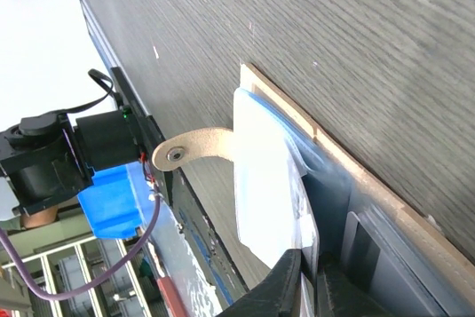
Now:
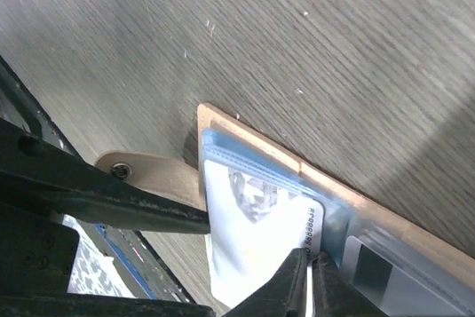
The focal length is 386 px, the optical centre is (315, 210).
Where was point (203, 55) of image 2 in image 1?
[251, 58]
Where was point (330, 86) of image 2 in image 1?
[336, 47]
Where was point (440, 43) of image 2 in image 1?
out of view
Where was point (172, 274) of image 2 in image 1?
hidden
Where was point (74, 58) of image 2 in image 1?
[184, 98]
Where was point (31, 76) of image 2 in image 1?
[165, 125]
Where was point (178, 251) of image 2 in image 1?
[254, 271]
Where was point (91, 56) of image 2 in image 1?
[192, 92]
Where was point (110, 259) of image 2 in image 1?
[213, 288]
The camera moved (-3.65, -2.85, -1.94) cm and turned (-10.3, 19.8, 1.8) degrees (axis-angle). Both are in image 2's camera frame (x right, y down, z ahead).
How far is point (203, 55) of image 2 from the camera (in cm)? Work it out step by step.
Same point in image 1: (251, 58)
Lens distortion: small
Corrected for the turn = (251, 58) rotated by (10.3, -19.8, -1.8) degrees = (75, -54)
Disparity in x = 75 - 203 = -128 px
Pixels from centre = 75 - 315 = -240 px
Depth = (focal length * move right - pixels from centre * move ahead) / disparity = (386 * (-3.65) - (-240) * (-1.94)) / (-128) = (-1408.9 - 465.6) / (-128) = -1874.5 / (-128) = 14.6 cm
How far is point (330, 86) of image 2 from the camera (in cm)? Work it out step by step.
Same point in image 1: (336, 47)
Lens distortion: small
Corrected for the turn = (336, 47) rotated by (10.3, -19.8, -1.8) degrees = (187, -52)
Disparity in x = 187 - 330 = -143 px
Pixels from centre = 187 - 315 = -128 px
Depth = (focal length * move right - pixels from centre * move ahead) / disparity = (386 * (-3.65) - (-128) * (-1.94)) / (-143) = (-1408.9 - 248.32) / (-143) = -1657.22 / (-143) = 11.6 cm
